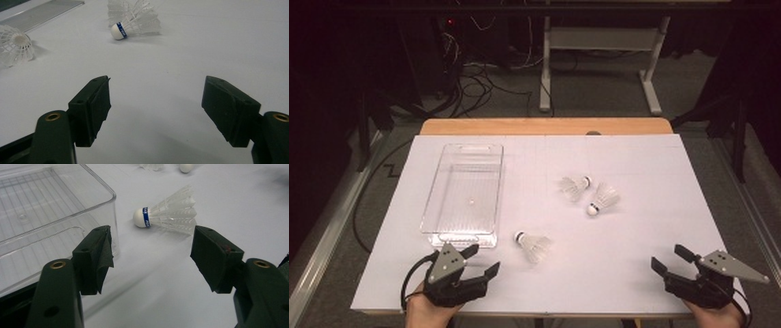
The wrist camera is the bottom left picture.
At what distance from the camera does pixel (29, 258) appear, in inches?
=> It's roughly 6.6 in from the lens.
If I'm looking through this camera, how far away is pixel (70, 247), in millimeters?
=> Around 181 mm.
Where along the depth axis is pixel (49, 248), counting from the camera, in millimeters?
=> Depth: 178 mm.
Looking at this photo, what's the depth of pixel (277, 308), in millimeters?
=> It's about 51 mm away.
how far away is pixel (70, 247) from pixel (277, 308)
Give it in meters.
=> It comes to 0.190 m.
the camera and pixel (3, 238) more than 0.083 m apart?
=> yes
